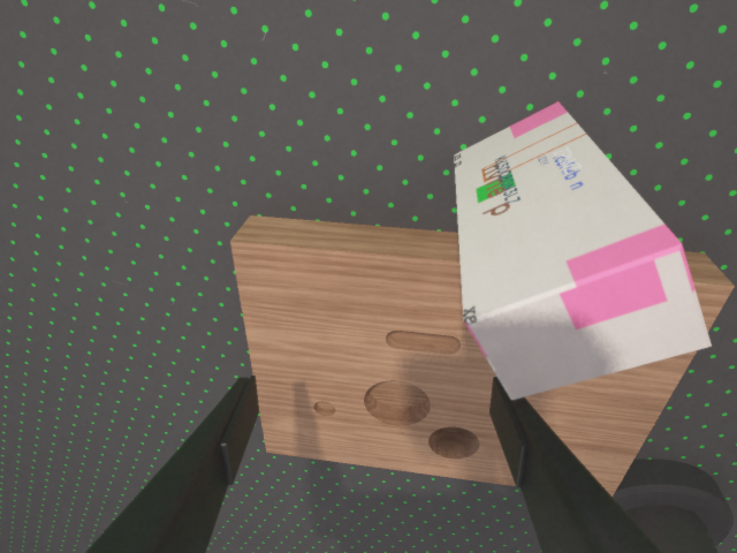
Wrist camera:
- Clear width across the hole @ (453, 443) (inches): 1 inch
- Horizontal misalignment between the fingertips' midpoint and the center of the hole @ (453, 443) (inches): 4 inches
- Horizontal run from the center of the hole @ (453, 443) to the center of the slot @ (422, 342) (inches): 3 inches
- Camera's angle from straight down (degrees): 35°
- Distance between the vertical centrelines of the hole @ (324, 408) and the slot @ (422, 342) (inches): 3 inches
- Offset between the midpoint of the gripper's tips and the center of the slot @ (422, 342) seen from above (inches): 1 inch
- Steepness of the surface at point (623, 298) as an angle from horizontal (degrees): 0°
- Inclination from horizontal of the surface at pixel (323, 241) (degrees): 90°
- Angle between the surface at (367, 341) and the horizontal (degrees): 0°
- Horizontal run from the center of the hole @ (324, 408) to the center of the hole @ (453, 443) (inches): 3 inches
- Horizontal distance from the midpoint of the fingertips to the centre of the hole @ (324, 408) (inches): 3 inches
